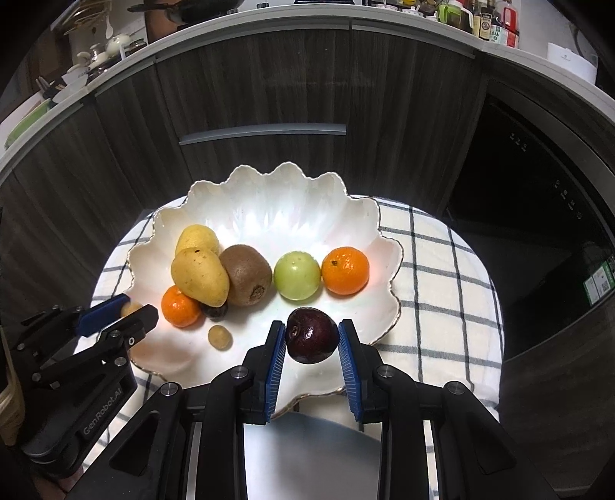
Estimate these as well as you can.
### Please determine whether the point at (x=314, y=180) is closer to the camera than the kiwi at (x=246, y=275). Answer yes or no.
no

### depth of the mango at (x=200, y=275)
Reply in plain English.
From the lens, the mango at (x=200, y=275) is about 183 millimeters away.

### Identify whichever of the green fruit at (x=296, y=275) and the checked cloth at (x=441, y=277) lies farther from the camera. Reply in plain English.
Of the green fruit at (x=296, y=275) and the checked cloth at (x=441, y=277), the one with the larger depth is the checked cloth.

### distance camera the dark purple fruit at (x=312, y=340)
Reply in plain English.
The camera sees the dark purple fruit at (x=312, y=340) at a depth of 105 millimeters.

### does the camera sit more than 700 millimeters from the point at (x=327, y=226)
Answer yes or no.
no

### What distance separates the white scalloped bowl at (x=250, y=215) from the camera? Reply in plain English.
From the lens, the white scalloped bowl at (x=250, y=215) is about 307 millimeters away.

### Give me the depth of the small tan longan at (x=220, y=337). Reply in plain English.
In this image, the depth of the small tan longan at (x=220, y=337) is roughly 209 millimeters.

